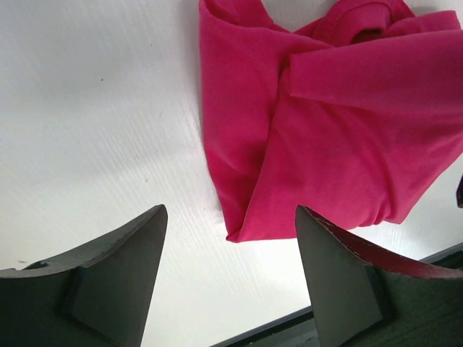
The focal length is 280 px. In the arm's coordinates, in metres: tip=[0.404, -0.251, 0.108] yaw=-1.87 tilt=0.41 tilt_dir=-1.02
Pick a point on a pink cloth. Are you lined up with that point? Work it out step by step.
Pink cloth: pixel (322, 122)
Spot straight below the gripper: (200, 140)
Offset right in the image ≈ 0.073 m
Offset up in the image ≈ 0.025 m
Image right, in the arm's axes = (cos(yaw), sin(yaw)) = (cos(-1.87), sin(-1.87)) = (-0.295, -0.956)
Image up, in the arm's axes = (-sin(yaw), cos(yaw)) = (0.956, -0.295)
Move = offset right × image right + offset up × image up = 0.073 × (-0.295, -0.956) + 0.025 × (0.956, -0.295) = (0.002, -0.077) m
Goal = tip + move = (0.404, -0.251) + (0.002, -0.077) = (0.406, -0.328) m
Distance to move = √(0.002² + (-0.077)²) = 0.077 m
Lined up (within 0.02 m)? 0.077 ≥ 0.02, so no
